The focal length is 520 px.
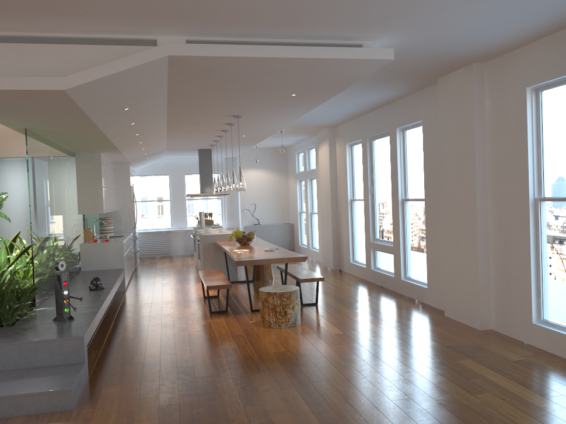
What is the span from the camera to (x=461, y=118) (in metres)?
5.46

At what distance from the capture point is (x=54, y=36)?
12.4 ft

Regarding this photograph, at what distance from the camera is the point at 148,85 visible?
4527 mm

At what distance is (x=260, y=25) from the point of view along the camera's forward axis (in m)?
3.79

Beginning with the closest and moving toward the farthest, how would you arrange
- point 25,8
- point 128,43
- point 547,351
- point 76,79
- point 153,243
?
point 25,8 → point 76,79 → point 128,43 → point 547,351 → point 153,243

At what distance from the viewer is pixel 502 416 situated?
10.8 feet

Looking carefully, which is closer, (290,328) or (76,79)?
(76,79)

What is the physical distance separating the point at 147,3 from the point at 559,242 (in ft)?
12.4

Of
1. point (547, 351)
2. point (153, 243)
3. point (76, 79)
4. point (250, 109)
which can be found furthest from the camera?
point (153, 243)

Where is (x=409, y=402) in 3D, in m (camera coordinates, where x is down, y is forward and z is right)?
(1.31, 3.57, 0.87)

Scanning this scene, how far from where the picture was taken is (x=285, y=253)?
665cm

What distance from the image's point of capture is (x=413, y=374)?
411 cm

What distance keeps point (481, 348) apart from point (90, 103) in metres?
4.06

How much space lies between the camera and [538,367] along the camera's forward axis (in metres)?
4.16

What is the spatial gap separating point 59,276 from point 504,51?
4.61 m

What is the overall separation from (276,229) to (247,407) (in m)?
9.70

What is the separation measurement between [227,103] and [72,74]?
238cm

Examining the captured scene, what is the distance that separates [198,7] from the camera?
3.39 metres

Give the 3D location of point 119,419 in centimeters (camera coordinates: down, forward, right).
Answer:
(139, 345, -109)

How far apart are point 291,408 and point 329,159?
678 centimetres

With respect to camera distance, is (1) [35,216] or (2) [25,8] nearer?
(2) [25,8]

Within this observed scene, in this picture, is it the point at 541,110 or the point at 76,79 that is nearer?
the point at 76,79

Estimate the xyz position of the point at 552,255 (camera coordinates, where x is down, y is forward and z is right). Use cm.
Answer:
(38, 455, 235)
